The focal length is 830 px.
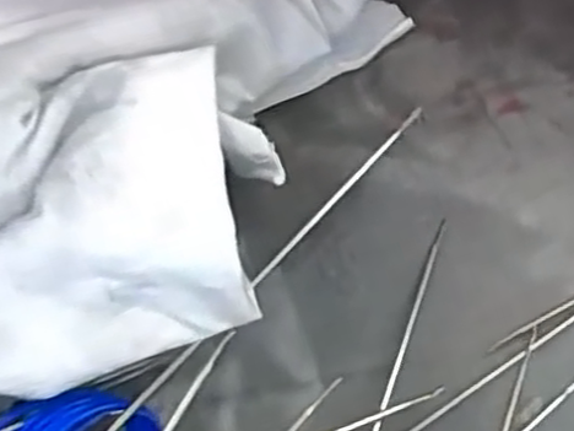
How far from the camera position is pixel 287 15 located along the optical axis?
0.309 metres

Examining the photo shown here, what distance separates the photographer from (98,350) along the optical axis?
273mm

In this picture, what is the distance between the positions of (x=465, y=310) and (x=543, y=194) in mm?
57

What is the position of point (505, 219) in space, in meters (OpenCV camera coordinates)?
(0.087, 0.001, 0.319)

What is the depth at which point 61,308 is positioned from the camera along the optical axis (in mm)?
265

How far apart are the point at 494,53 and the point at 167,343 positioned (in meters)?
0.175

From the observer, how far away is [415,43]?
34.3 cm

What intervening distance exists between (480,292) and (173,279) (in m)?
0.116

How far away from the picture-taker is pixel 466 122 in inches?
13.10

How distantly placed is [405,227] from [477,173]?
36 mm

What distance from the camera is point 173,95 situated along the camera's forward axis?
10.53 inches

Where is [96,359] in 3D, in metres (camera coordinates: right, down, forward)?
(-0.055, 0.043, 0.274)

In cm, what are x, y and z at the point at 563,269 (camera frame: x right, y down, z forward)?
(10.7, 2.1, 30.9)

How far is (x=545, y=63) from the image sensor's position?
0.333m

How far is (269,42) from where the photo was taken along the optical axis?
304 millimetres

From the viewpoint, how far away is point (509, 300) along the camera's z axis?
1.010 feet
